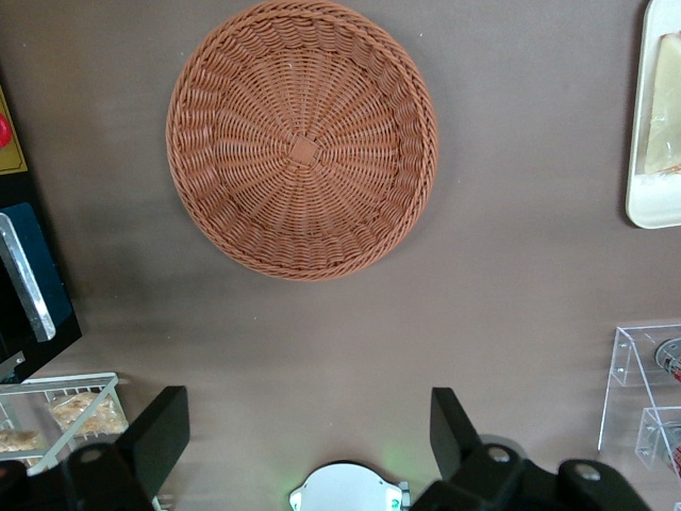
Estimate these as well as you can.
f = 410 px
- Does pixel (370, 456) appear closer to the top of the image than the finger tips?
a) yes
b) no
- b)
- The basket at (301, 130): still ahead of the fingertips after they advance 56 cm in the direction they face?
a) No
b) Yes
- a)
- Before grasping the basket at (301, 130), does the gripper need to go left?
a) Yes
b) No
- a)
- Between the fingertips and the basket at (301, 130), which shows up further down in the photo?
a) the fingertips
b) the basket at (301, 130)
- a)
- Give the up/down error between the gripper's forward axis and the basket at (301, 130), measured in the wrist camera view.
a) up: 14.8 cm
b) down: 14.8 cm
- a)
